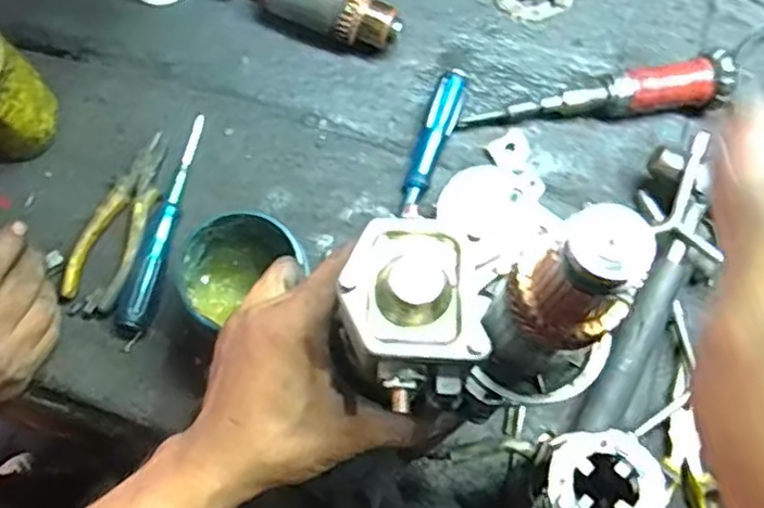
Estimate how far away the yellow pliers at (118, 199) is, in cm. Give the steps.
Edges: (161, 131), (70, 314)
Physical span across the view ≈ 16.5 cm
Span in pixels = √((161 − 70)² + (314 − 131)²) = 204 px
Focal length ≈ 730 px
Depth = focal length × physical span ÷ span in pixels = 730 × 16.5 ÷ 204 = 59.0 cm
